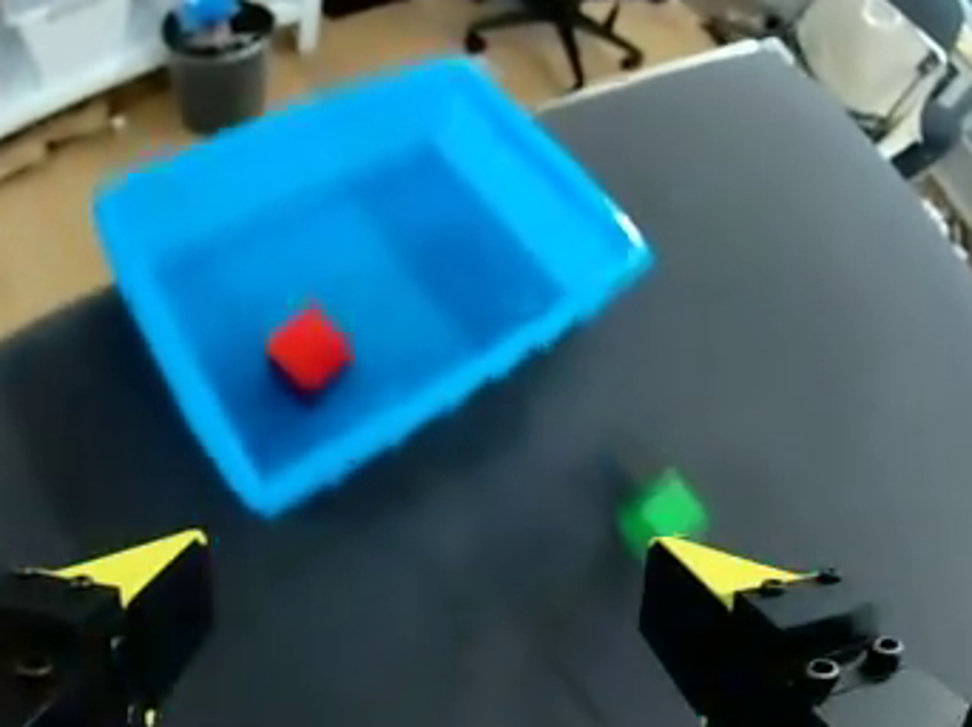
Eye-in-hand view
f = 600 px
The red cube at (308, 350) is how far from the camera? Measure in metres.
The red cube at (308, 350) sits about 0.274 metres away.
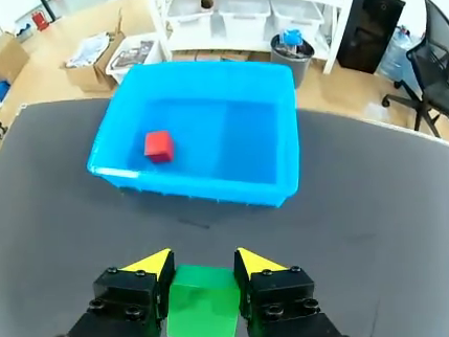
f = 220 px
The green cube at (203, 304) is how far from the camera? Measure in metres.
The green cube at (203, 304) sits about 0.087 metres away.
